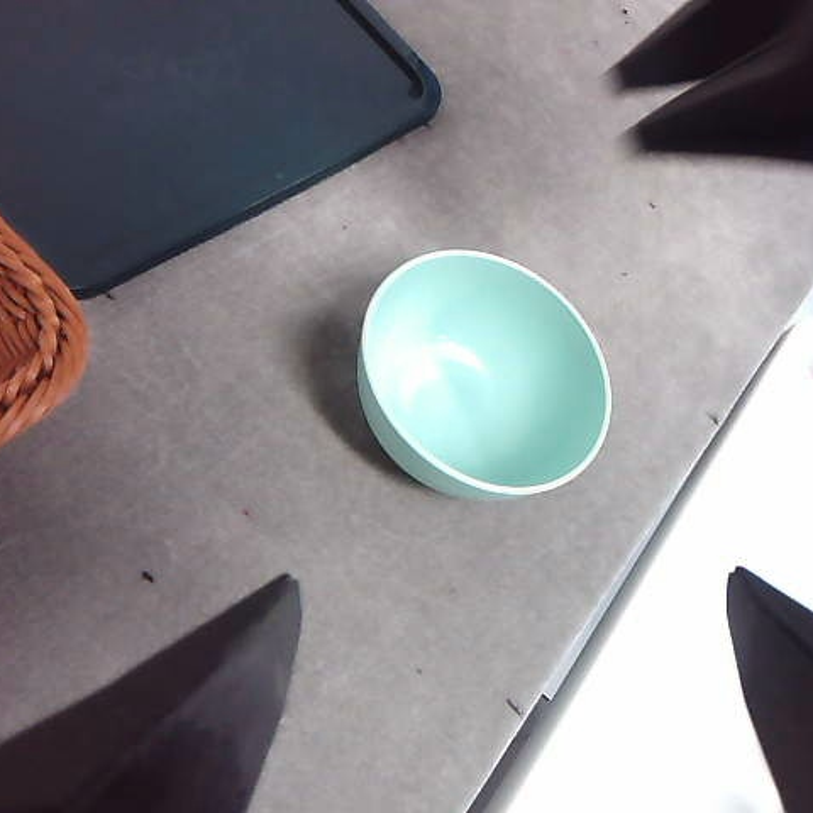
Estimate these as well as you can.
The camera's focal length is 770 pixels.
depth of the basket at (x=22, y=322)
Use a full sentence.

In camera coordinates, the basket at (x=22, y=322) has a depth of 25.8cm.

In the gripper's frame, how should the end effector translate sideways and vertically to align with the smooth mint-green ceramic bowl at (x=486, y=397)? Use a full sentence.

The in-plane displacement from the gripper axis to the smooth mint-green ceramic bowl at (x=486, y=397) amounts to 1.6cm to the left and 6.2cm down.

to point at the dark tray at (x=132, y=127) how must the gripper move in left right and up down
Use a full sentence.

For a straight-on approach to the dark tray at (x=132, y=127), shift the end effector 18.2cm to the left and 6.7cm up.

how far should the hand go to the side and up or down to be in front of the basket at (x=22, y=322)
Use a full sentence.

Aligning the claw with the basket at (x=22, y=322) in the gripper's own frame takes 16.5cm to the left and 0.7cm up.

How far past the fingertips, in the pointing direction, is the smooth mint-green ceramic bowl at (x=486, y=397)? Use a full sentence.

The approach-axis offset between the TCP and the smooth mint-green ceramic bowl at (x=486, y=397) is 26.6cm.

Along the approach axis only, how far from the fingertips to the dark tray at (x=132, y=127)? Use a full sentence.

To be level with the dark tray at (x=132, y=127), the gripper must still advance 28.3cm.

